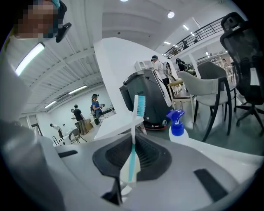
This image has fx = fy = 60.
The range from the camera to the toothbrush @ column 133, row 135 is 10.1 cm.
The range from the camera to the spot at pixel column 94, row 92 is 392.1 cm.
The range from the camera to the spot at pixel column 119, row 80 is 204.3 cm.
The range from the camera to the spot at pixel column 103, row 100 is 409.8 cm.
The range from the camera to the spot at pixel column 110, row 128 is 57.0 cm.
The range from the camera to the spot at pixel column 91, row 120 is 379.1 cm.
